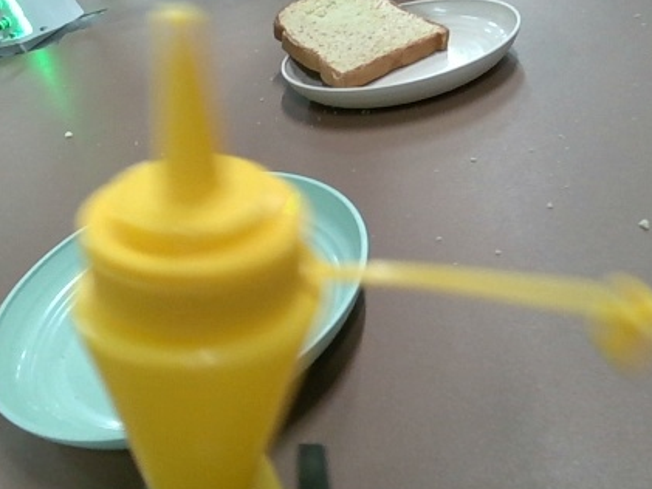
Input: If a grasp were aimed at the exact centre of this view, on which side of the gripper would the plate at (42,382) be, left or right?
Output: Left
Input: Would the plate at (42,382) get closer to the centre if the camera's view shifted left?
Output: Yes
